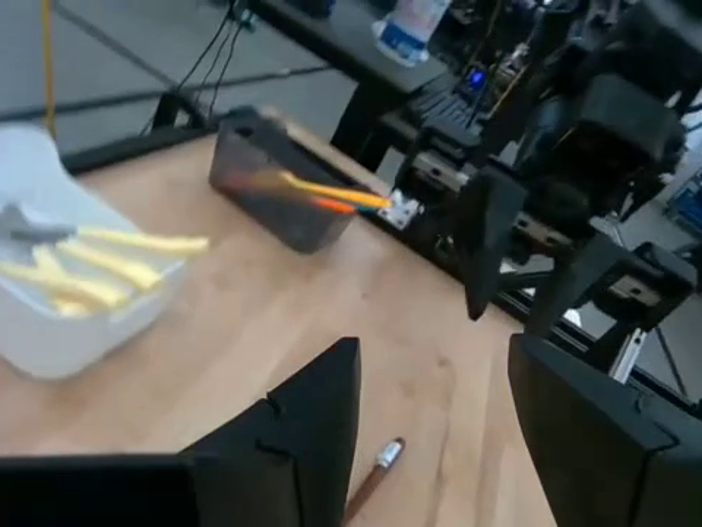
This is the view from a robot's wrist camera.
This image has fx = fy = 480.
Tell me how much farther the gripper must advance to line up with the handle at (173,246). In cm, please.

26.8 centimetres

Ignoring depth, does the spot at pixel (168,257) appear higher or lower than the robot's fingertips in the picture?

higher

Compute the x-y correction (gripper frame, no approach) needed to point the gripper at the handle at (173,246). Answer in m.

left 0.184 metres; down 0.059 metres

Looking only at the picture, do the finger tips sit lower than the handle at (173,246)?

yes

